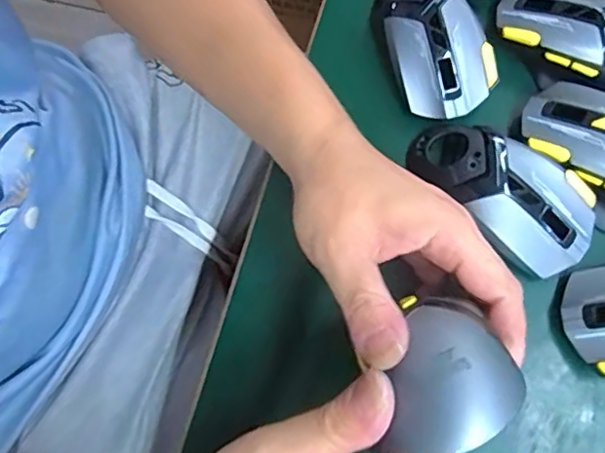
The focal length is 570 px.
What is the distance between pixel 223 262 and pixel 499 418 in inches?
13.32

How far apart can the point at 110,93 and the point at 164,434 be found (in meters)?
0.27

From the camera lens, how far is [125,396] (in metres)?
0.44

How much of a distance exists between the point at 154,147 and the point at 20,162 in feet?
0.54

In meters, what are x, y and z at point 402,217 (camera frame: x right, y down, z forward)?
(0.047, -0.005, 0.265)

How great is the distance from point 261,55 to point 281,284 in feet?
0.47

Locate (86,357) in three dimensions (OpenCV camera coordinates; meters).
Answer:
(-0.154, 0.093, 0.451)

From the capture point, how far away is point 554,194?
0.32m

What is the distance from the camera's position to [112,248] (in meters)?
0.44

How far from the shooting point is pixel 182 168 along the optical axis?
48.9 centimetres

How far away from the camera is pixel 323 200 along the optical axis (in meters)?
0.27

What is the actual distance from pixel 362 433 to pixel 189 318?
0.28 metres

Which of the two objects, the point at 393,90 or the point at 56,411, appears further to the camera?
the point at 56,411

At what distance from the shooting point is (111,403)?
0.44m

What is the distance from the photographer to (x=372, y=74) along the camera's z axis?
0.39 meters

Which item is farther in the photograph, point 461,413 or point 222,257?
point 222,257

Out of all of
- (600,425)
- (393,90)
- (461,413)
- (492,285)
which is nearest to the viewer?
(461,413)

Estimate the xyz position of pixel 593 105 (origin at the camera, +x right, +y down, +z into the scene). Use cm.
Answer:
(18.0, -7.5, 33.1)

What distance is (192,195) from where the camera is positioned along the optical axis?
1.603 feet

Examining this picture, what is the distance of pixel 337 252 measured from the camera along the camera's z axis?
25.4 cm

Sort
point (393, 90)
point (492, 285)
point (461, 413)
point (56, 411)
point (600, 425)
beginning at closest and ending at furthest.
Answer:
1. point (461, 413)
2. point (492, 285)
3. point (600, 425)
4. point (393, 90)
5. point (56, 411)

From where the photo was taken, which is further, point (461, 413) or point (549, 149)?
point (549, 149)

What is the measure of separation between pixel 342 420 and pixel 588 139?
0.22 m
